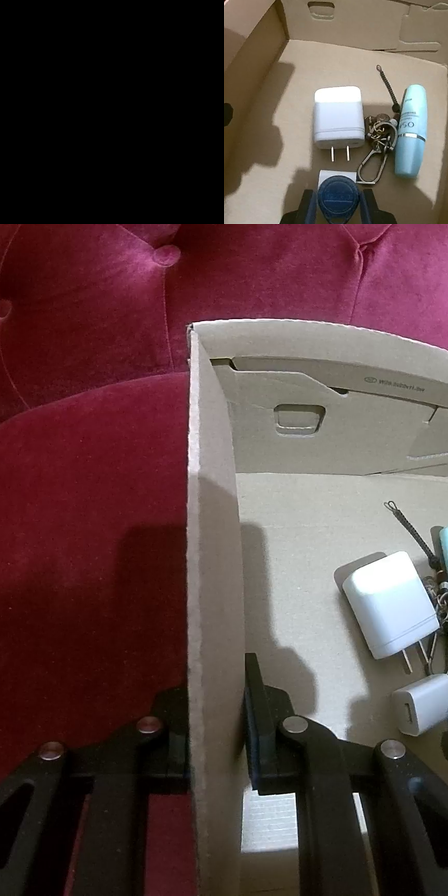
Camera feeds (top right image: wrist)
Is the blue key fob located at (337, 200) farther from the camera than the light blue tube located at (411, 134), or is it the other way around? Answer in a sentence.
For the blue key fob located at (337, 200) versus the light blue tube located at (411, 134), the deeper object is the light blue tube.

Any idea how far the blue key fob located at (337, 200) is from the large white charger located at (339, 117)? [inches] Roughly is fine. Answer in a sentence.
Going straight from the blue key fob located at (337, 200) to the large white charger located at (339, 117) covers 3 in.

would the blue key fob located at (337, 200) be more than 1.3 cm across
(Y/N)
Y.

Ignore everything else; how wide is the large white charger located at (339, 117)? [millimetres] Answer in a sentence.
For the large white charger located at (339, 117), the width is 42 mm.

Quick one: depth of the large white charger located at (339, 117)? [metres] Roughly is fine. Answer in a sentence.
The large white charger located at (339, 117) has a depth from the camera of 0.17 m.

